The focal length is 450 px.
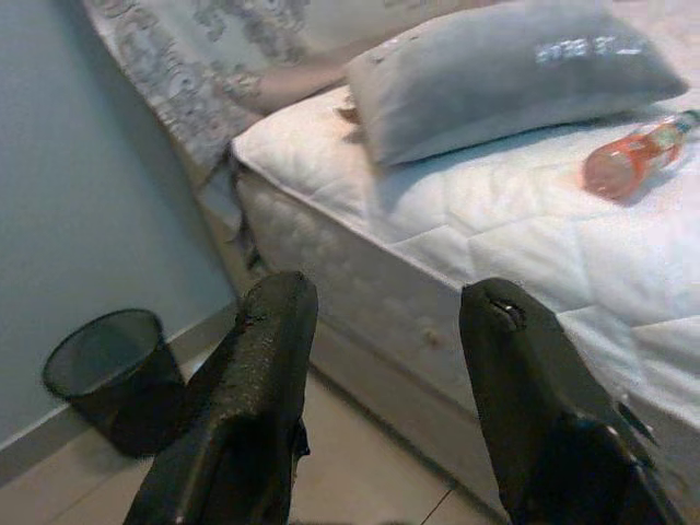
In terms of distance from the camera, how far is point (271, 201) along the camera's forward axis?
2.631 feet

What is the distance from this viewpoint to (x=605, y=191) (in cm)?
45.5

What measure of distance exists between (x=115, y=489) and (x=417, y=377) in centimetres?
70.8

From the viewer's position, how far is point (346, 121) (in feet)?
2.465

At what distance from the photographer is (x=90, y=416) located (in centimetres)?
91.8

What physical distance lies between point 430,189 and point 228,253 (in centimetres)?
63.2

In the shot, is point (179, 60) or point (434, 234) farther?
point (179, 60)

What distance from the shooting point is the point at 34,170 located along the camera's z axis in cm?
85.0

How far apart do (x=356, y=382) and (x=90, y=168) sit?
0.696 metres

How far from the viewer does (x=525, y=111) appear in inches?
21.79

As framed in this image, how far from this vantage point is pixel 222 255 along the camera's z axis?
1.100 m

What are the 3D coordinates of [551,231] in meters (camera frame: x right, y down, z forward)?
(0.201, -0.033, 0.455)

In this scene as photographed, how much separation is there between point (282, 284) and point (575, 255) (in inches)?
16.22

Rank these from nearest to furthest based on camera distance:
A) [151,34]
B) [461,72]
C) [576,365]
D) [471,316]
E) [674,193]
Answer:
[576,365] → [471,316] → [674,193] → [461,72] → [151,34]

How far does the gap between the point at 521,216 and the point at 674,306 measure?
0.166m

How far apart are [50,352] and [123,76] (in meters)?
0.609

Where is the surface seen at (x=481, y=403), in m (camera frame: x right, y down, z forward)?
(0.025, 0.028, 0.089)

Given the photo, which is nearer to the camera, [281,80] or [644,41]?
[644,41]

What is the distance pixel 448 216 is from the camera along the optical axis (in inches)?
20.88

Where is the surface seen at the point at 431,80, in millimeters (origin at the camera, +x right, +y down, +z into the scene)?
(92, -224, 541)

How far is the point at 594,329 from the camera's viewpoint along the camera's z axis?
0.415 m

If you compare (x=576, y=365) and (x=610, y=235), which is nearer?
(x=576, y=365)

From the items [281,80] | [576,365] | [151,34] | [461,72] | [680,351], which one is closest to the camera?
[576,365]
